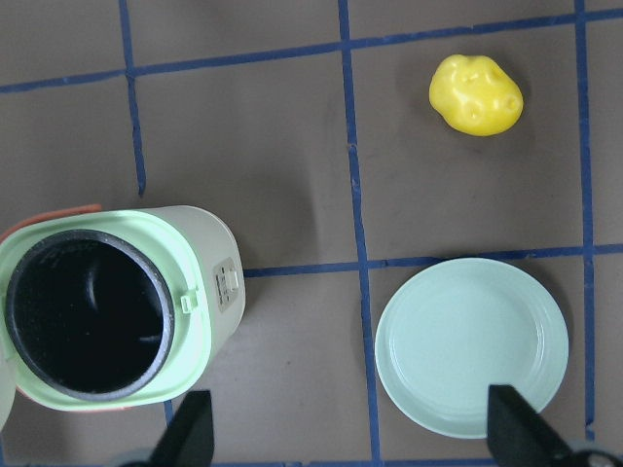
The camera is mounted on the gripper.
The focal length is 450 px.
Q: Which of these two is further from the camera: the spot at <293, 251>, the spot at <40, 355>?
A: the spot at <293, 251>
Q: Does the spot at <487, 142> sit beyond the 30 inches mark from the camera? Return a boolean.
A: false
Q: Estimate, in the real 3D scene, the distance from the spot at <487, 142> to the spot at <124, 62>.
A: 16.0 inches
